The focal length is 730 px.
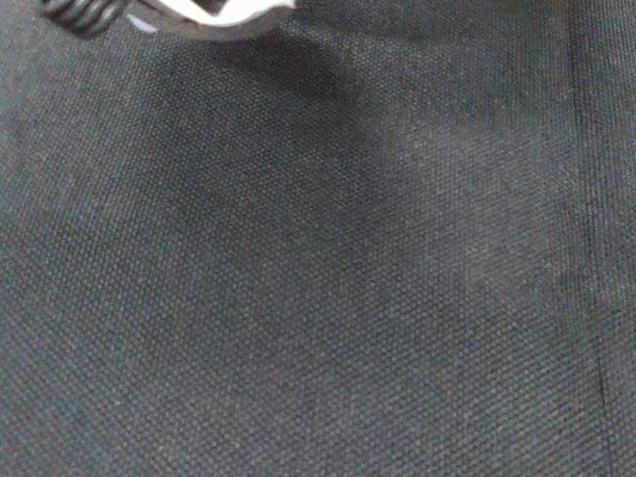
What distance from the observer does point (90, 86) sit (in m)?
0.119

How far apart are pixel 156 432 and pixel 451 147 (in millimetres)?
62

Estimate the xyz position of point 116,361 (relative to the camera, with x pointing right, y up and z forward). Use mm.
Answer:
(-26, -16, 97)

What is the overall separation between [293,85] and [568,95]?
0.152 ft

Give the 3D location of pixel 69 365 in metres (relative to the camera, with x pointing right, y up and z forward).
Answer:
(-0.032, -0.017, 0.096)

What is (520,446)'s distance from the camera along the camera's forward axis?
9.4 cm

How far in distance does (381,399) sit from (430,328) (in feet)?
0.041

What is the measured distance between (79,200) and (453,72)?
65mm

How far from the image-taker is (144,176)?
0.364 ft

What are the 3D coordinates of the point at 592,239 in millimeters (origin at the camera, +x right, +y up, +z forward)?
(41, 0, 110)

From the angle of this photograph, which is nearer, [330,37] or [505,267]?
[505,267]

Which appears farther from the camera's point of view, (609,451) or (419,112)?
(419,112)

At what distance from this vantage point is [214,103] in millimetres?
119

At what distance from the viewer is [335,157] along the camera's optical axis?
0.376 ft

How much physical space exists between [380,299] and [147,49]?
0.194 feet

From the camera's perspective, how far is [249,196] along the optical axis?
4.34 inches

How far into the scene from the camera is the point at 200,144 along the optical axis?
114 mm

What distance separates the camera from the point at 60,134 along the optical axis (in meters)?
0.114

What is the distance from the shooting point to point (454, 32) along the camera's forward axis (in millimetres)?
129
